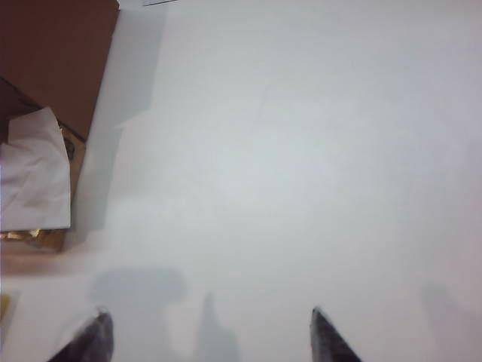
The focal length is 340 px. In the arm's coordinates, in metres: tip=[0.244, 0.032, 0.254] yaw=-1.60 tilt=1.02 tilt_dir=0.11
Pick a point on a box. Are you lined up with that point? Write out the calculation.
Box: at (54, 41)
Where the gripper would land if lowered straight down: (294, 339)
Gap right in the image ≈ -0.242 m
Gap up in the image ≈ 0.292 m
Image right, in the arm's axes = (cos(yaw), sin(yaw)) = (cos(-1.60), sin(-1.60)) = (-0.029, -1.000)
Image up, in the arm's axes = (-sin(yaw), cos(yaw)) = (1.000, -0.029)
Move = gap right × image right + gap up × image up = -0.242 × (-0.029, -1.000) + 0.292 × (1.000, -0.029) = (0.299, 0.234) m
Target = tip + move = (0.244, 0.032) + (0.299, 0.234) = (0.543, 0.266) m
Distance to move = √(0.299² + 0.234²) = 0.380 m
Lined up (within 0.02 m)? 0.380 ≥ 0.02, so no
